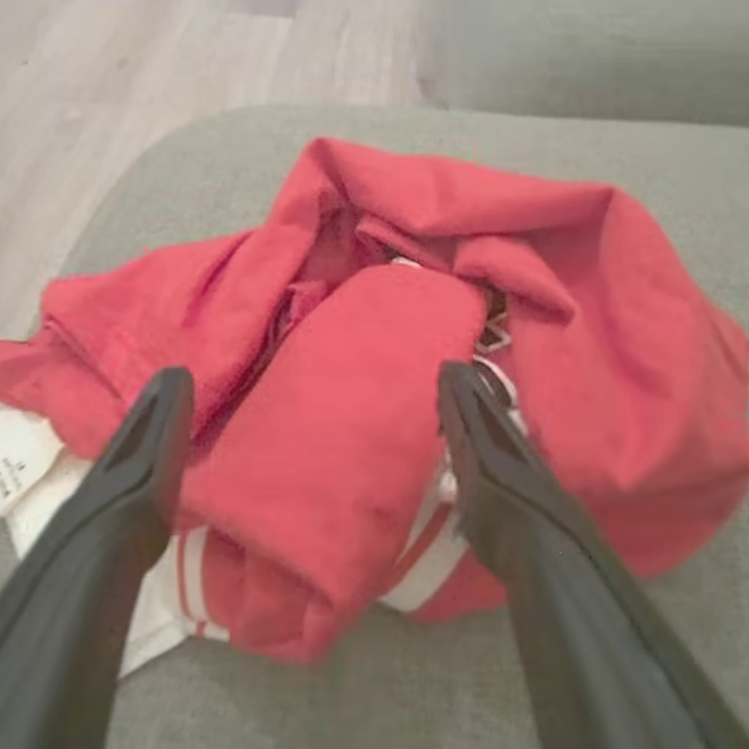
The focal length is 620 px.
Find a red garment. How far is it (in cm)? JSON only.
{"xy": [314, 329], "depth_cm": 16.3}
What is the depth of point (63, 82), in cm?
101.2
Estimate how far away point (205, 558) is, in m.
0.160
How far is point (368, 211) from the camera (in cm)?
19.9
